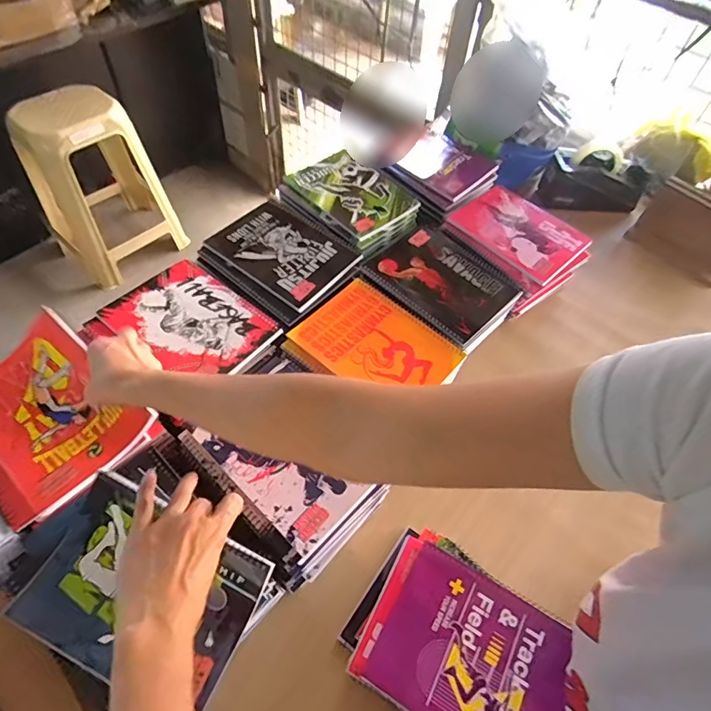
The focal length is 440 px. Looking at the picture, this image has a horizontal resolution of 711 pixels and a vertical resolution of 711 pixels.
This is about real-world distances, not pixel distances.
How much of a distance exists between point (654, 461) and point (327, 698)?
0.489 m

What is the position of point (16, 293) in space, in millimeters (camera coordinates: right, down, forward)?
(-1568, -289, 2052)

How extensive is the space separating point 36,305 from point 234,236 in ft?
6.071

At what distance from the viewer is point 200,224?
91.86 inches

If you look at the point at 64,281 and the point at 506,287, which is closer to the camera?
the point at 506,287

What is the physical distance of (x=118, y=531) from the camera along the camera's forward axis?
1.426 ft

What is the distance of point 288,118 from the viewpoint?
2140 millimetres

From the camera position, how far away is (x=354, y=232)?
72.6 cm

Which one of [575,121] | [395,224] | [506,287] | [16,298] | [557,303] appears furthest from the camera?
[16,298]

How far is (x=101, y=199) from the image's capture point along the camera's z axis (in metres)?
2.265

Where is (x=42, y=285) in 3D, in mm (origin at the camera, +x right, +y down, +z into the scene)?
(-1465, -329, 2075)

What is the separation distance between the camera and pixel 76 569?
423mm

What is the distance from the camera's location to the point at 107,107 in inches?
66.07

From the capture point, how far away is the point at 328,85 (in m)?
1.848

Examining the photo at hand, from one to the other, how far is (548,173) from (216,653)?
103.7cm

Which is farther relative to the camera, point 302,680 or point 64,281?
point 64,281

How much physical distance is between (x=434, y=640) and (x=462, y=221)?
62.3cm

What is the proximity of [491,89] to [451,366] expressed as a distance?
0.636m

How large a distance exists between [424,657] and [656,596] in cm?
29.5

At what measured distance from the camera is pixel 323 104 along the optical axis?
76.67 inches

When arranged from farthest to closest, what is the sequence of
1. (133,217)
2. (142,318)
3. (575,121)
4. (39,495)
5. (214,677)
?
(133,217) → (575,121) → (142,318) → (39,495) → (214,677)

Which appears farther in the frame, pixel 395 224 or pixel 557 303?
pixel 557 303

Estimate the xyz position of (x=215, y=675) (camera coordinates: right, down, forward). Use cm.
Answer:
(-12.2, 28.0, 38.6)
